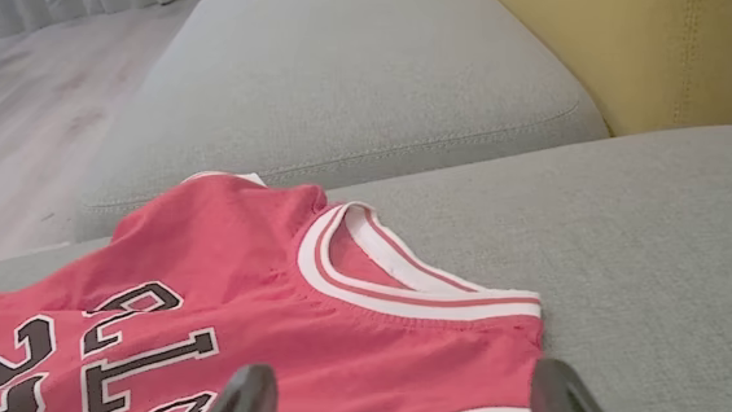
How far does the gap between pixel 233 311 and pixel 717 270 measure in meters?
0.24

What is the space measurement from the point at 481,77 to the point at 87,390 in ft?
1.73

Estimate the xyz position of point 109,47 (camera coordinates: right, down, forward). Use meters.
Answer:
(-1.101, -0.665, 2.962)

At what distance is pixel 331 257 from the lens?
0.36 metres

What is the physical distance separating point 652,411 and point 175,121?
61.0 centimetres

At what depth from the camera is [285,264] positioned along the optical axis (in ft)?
1.18

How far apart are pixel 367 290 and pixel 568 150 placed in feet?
0.81

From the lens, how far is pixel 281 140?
654 mm

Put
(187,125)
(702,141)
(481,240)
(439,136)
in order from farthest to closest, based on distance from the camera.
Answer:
(187,125) → (439,136) → (702,141) → (481,240)

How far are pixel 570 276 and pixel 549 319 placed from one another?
3.6 centimetres

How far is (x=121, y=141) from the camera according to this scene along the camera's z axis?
73.2cm

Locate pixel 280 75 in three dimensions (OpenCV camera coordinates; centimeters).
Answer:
(-9.6, -14.2, 76.5)

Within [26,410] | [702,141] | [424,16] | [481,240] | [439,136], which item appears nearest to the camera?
[26,410]

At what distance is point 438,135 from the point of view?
2.064 ft

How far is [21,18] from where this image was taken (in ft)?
12.12

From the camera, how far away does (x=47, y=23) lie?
12.179 feet

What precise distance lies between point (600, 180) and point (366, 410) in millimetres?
252

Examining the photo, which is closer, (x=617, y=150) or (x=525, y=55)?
(x=617, y=150)

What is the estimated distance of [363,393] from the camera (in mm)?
264

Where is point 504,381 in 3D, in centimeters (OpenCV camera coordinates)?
(5.9, 7.4, 26.3)

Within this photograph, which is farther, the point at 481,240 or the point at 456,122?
the point at 456,122

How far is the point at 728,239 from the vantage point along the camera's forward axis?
337 mm

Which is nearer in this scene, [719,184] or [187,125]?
[719,184]
